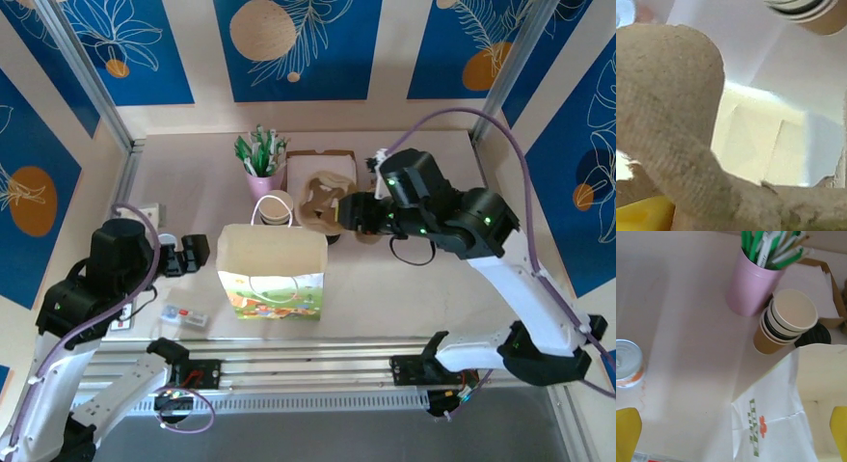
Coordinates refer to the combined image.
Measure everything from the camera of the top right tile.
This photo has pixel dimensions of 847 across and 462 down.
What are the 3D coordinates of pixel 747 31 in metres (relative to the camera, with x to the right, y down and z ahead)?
(0.021, -0.116, 0.547)

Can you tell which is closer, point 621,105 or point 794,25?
point 621,105

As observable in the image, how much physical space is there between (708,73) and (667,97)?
0.052 feet

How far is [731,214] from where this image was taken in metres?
0.073

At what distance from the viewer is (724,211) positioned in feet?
0.239

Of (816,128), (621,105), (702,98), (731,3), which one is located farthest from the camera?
(731,3)

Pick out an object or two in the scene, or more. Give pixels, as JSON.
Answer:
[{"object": "brown pulp cup carrier", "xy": [633, 71]}]

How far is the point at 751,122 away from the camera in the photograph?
524 mm

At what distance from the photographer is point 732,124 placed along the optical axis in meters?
0.539

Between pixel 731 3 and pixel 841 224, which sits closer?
pixel 841 224

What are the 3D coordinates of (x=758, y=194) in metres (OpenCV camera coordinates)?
(0.005, 0.014, 0.075)

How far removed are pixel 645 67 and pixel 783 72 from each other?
44.1 cm

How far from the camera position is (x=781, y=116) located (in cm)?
50.2

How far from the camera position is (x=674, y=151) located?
0.066 m

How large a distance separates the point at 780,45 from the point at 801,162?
15.1 centimetres

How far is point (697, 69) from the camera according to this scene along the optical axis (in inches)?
3.35

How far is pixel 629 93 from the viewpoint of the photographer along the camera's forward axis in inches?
2.47

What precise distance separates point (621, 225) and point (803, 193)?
0.113ft
